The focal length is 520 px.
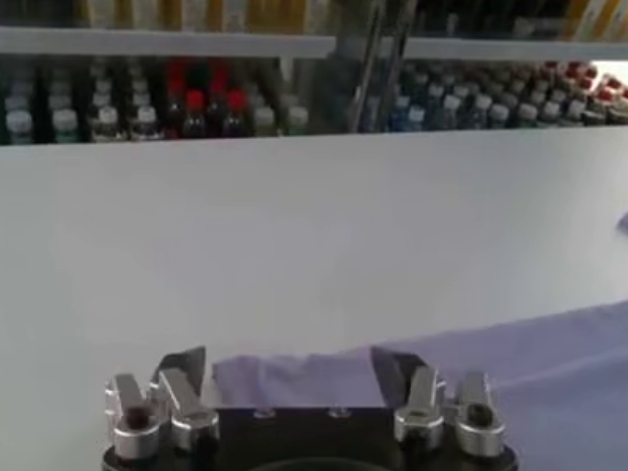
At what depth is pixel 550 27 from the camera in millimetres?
1129

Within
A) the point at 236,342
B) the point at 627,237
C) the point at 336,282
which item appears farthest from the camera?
the point at 627,237

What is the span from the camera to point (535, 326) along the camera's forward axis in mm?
297

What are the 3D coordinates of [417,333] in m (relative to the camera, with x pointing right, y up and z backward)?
(0.053, -0.051, -0.277)

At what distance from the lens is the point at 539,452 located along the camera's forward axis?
0.756 feet

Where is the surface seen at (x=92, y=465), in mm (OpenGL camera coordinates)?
(-84, -86, -187)

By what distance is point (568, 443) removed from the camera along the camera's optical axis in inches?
9.35

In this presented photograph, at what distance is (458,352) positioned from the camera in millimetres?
270

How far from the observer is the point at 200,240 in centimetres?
30.3

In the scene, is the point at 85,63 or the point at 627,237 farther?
the point at 85,63

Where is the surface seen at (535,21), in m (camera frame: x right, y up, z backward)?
(0.449, 0.436, -1.105)

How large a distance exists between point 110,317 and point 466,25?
3.293ft

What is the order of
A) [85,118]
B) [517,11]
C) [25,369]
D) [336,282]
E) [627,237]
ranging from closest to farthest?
[25,369] → [336,282] → [627,237] → [85,118] → [517,11]

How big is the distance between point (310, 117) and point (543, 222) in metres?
0.80

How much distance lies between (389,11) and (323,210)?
614mm

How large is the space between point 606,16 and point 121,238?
1.22 m

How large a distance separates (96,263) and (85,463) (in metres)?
0.11

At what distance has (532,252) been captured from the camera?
0.36 meters

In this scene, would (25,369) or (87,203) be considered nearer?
(25,369)

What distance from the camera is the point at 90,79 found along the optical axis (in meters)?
0.98

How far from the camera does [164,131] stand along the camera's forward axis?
931mm

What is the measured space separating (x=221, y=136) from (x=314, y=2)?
28.5 cm

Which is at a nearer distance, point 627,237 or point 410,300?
point 410,300
